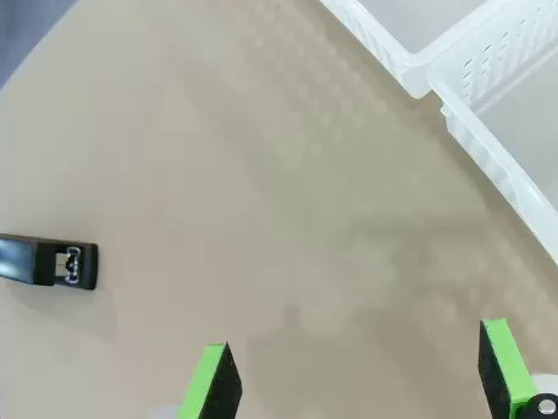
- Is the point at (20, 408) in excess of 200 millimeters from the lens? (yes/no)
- yes
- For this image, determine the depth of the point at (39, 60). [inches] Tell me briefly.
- Relative to the camera, the point at (39, 60) sits at a depth of 13.6 inches.
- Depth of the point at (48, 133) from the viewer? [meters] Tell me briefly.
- The distance from the camera to the point at (48, 133) is 0.328 meters.
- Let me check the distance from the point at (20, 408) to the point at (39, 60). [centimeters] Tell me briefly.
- The point at (20, 408) and the point at (39, 60) sit about 30.4 centimeters from each other.
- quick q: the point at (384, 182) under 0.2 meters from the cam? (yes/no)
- no
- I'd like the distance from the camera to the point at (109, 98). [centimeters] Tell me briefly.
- In this image, the depth of the point at (109, 98) is roughly 31.1 centimeters.
